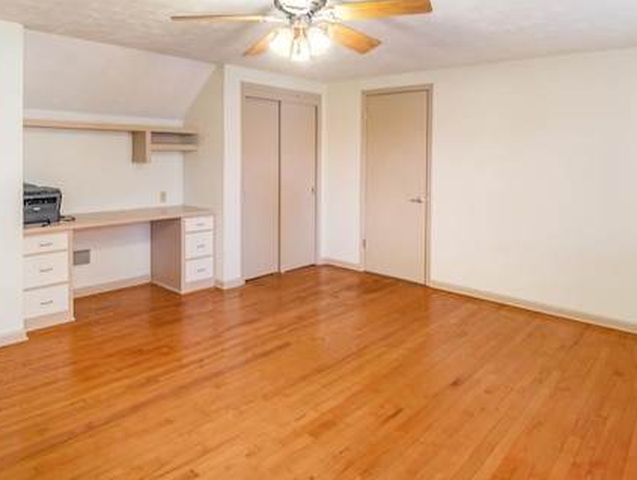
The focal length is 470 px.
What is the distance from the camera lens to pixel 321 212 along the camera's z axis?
5.98 meters

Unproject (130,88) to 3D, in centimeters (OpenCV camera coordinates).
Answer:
(-180, -146, 427)

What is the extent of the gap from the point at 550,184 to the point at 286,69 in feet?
9.10

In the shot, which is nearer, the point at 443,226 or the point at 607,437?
the point at 607,437

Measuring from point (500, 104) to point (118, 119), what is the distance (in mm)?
3771

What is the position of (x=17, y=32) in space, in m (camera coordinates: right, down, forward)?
(-2.15, -1.48, 3.11)

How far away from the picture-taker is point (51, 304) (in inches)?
147

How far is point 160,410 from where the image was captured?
269 cm

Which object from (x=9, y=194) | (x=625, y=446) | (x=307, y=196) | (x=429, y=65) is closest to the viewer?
(x=625, y=446)

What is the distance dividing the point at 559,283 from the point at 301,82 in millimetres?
3390

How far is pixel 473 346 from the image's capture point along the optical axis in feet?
12.1

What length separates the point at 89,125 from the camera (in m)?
4.02

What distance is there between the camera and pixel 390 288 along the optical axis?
5.14 meters

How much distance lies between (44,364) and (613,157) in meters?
4.60

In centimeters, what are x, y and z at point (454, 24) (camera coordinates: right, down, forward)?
(92, -147, 310)

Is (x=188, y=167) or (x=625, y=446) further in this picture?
(x=188, y=167)

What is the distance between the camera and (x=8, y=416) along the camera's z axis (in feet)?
8.39

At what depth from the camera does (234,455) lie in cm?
234

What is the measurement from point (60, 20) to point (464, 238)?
404 cm

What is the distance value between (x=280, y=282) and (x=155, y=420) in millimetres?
2742

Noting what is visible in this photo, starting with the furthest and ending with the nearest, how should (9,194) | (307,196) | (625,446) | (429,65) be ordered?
(307,196), (429,65), (9,194), (625,446)

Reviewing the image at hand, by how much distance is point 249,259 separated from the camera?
17.1 feet

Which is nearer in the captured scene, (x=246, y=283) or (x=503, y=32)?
(x=503, y=32)
